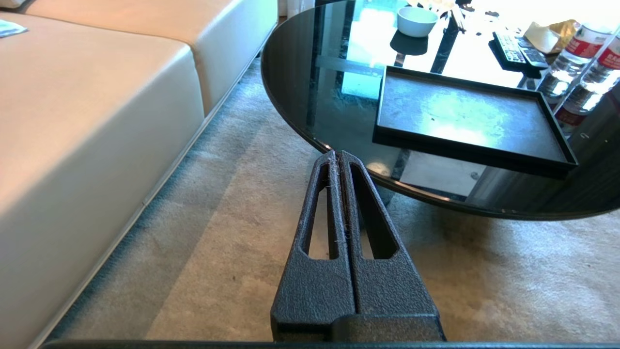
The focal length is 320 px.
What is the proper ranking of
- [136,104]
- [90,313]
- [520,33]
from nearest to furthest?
[136,104]
[90,313]
[520,33]

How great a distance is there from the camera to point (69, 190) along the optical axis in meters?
0.55

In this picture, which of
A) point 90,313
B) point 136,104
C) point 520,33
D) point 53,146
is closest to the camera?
point 53,146

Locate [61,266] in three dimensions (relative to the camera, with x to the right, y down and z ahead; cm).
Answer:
(-45.4, 15.7, 57.5)

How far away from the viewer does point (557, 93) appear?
0.75m

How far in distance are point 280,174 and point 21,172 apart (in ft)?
2.33

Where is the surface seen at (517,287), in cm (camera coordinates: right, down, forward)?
(58.0, 29.8, 87.4)

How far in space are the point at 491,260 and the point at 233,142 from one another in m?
0.96

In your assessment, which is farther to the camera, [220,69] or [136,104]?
[220,69]

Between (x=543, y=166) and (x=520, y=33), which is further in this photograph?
(x=520, y=33)

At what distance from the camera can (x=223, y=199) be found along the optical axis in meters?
1.02

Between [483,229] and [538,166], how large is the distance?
507mm

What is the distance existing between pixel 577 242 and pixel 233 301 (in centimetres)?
106.2

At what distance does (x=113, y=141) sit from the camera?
63.3cm

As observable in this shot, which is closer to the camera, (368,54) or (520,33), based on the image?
(368,54)

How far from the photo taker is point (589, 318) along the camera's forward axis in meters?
0.83

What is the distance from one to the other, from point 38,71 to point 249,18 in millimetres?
803

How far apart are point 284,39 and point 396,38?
12.76 inches

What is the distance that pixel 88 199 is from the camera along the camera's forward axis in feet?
1.97

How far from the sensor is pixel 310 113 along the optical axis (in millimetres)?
624

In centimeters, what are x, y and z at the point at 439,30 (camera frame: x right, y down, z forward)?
(39.8, -46.0, 96.2)

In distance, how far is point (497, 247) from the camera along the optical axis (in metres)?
0.96

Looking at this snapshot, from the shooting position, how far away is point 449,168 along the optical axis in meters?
0.54
